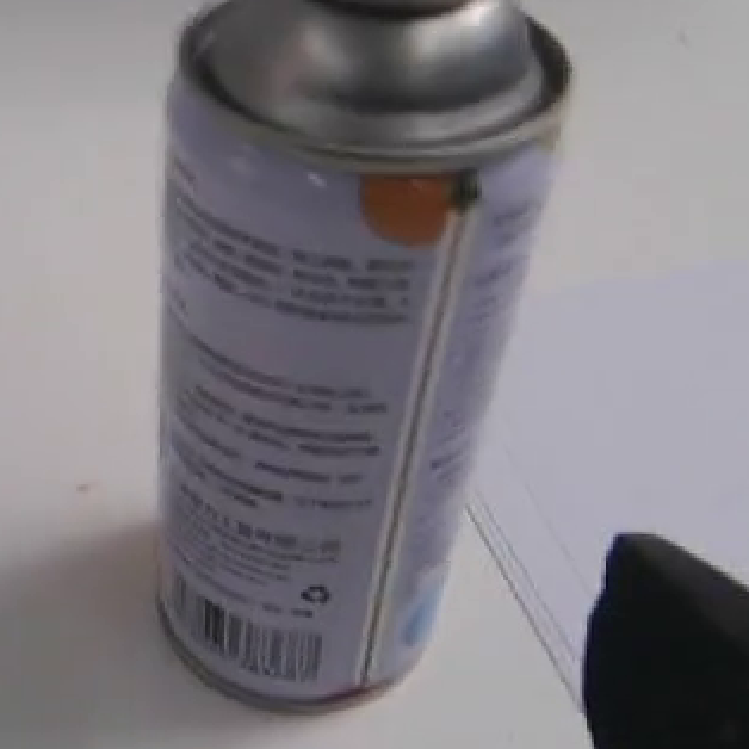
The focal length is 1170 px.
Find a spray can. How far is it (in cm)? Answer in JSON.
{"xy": [368, 103], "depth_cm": 15.2}
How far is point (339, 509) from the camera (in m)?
0.191
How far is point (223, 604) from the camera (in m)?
0.215
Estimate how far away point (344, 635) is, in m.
0.215
